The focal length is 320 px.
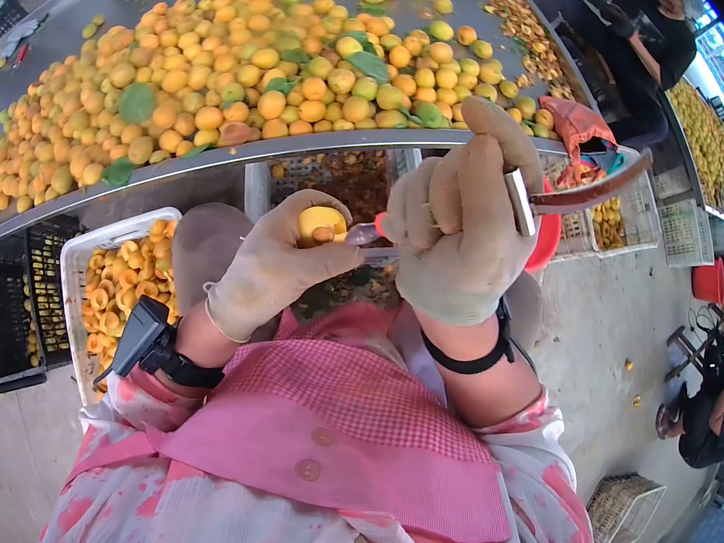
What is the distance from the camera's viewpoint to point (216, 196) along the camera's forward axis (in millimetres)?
762

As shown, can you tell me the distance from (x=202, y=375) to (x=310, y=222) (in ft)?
0.528

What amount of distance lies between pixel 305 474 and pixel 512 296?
13.02 inches

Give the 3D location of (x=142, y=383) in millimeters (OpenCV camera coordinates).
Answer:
(-196, 101, 223)

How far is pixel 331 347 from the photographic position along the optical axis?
31.6 cm

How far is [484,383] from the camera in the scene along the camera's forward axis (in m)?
0.251

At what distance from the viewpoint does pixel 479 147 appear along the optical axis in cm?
12.7

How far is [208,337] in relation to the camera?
8.99 inches

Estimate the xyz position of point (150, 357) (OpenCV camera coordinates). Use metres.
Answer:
(-0.165, 0.067, 0.204)

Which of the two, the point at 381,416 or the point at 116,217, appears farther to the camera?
the point at 116,217

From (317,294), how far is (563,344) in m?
0.893

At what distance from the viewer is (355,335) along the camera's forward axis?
1.515 feet

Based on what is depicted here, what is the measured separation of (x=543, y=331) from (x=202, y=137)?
1104 millimetres

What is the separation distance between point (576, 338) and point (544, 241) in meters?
0.537

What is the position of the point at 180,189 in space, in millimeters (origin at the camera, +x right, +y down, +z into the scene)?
(-490, -237, 754)

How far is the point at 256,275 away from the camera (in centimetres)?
22.5

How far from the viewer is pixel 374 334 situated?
18.23 inches

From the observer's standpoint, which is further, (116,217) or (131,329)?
(116,217)

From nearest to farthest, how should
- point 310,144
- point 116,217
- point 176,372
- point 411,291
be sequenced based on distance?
point 411,291 < point 176,372 < point 310,144 < point 116,217

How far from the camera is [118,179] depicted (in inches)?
14.33

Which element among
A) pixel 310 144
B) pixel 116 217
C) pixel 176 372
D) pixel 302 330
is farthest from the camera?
pixel 116 217

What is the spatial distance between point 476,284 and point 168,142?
48.5 centimetres
